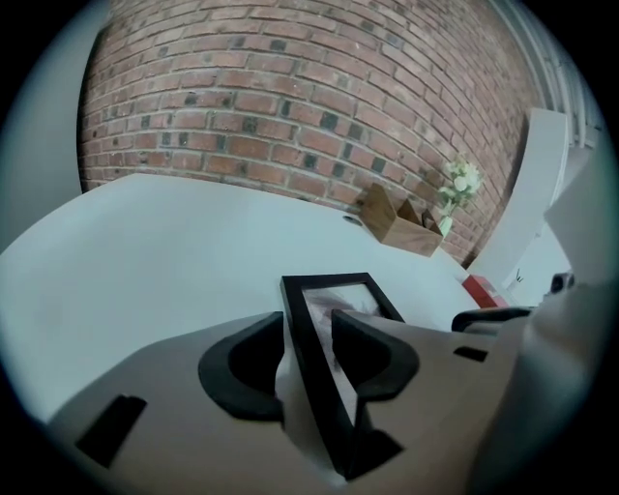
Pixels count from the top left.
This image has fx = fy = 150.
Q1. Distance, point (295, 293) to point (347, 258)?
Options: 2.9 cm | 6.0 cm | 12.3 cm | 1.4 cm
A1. 12.3 cm

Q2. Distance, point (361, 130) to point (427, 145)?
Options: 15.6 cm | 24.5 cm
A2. 24.5 cm

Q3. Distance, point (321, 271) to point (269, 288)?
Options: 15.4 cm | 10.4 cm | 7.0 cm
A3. 7.0 cm

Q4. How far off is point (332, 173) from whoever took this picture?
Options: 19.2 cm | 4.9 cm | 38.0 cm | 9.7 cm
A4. 38.0 cm

